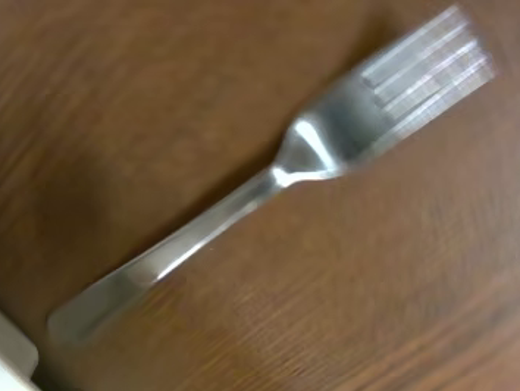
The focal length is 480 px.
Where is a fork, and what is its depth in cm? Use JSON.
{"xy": [431, 68], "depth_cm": 15.7}
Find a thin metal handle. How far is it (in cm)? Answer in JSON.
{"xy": [107, 296], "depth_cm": 20.1}
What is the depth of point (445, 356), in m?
0.187
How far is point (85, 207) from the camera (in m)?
0.191
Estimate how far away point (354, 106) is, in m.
0.164
